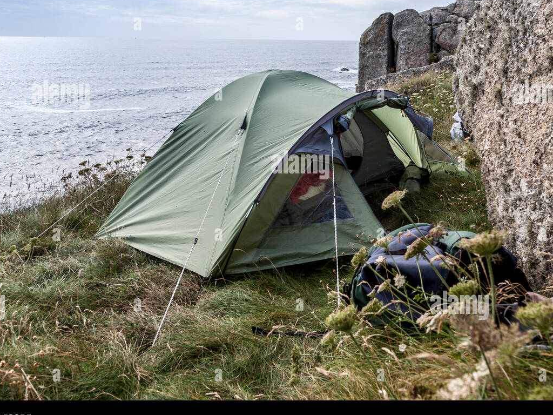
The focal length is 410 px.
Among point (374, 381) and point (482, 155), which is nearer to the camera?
point (374, 381)

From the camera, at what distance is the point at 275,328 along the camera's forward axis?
10.4 ft

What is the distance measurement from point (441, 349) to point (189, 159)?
4493 millimetres

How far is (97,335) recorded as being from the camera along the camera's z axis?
12.1ft

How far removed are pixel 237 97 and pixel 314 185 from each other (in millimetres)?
2066

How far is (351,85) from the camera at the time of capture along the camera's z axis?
3730 centimetres

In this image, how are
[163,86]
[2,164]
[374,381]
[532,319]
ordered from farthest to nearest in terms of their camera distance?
[163,86], [2,164], [374,381], [532,319]

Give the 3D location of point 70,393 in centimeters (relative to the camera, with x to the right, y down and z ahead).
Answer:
(-133, 120, 280)

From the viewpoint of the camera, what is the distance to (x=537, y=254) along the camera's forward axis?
2910 millimetres

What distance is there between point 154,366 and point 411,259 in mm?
2117

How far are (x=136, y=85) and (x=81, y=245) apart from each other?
49.1 m

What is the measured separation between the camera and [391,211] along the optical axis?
5903 mm

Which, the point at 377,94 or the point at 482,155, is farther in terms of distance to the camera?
the point at 377,94

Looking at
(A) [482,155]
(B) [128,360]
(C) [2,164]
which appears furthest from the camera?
(C) [2,164]

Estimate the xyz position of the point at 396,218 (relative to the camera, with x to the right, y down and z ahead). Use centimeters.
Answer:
(168, 15, 565)

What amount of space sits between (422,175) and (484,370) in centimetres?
537

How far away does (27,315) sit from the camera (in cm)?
376

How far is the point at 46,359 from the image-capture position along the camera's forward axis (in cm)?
296

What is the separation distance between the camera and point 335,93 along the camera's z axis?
229 inches

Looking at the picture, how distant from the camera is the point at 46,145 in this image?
19.5 metres

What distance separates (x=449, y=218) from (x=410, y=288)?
230cm

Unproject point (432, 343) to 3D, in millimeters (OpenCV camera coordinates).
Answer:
(854, 742, 2220)

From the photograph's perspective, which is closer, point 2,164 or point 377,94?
point 377,94
